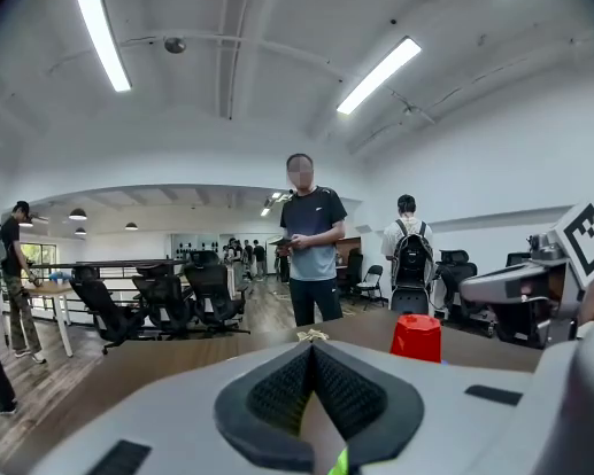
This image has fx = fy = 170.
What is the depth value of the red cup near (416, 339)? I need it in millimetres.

131 millimetres

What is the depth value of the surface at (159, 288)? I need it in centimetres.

139.7 centimetres

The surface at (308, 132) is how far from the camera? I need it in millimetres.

3072 millimetres

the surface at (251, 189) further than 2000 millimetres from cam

yes

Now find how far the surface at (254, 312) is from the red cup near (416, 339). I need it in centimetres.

319.2 centimetres

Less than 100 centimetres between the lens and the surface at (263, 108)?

no

